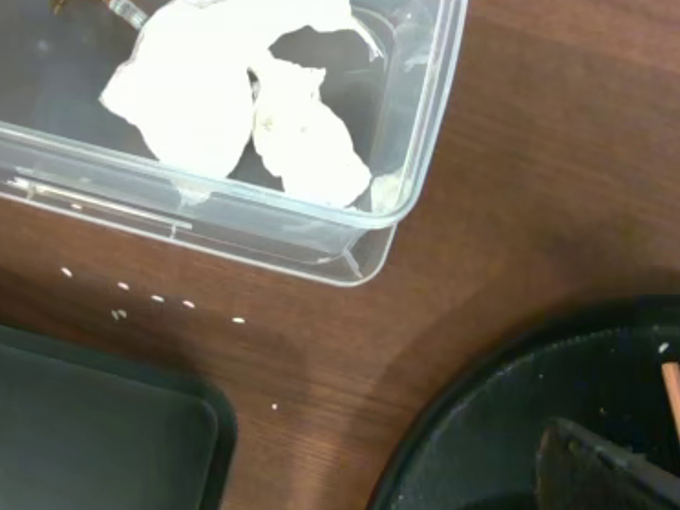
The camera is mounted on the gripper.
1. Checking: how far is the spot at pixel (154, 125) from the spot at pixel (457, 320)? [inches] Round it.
My estimate is 8 in.
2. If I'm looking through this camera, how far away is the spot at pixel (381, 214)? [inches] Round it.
The depth is 9 in.
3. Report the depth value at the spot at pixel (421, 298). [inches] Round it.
14 in or so.
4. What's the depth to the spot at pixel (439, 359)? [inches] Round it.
Roughly 13 in.
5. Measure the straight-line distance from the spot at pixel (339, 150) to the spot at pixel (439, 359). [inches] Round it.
About 5 in apart.
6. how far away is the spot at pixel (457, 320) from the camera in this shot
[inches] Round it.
The camera is 14 in from the spot at pixel (457, 320).
